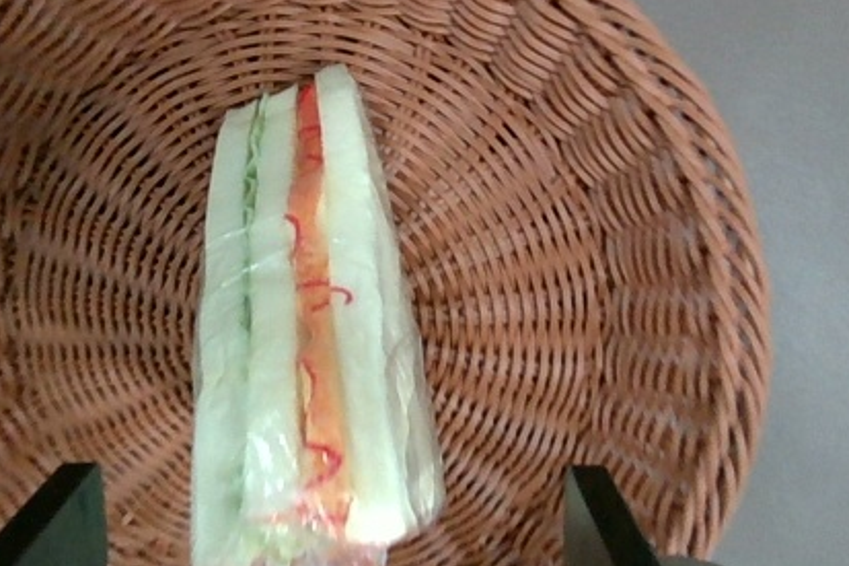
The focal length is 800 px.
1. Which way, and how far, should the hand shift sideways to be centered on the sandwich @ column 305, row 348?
left: 10 millimeters
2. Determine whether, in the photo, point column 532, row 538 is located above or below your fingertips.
below
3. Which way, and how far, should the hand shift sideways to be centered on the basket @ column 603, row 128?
right: 78 millimeters
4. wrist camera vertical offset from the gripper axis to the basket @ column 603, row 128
up: 66 millimeters
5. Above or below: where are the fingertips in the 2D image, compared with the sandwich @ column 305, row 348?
below
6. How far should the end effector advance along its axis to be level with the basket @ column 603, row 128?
103 millimeters
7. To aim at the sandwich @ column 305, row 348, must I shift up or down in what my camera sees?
up
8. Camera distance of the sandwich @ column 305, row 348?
188 millimeters
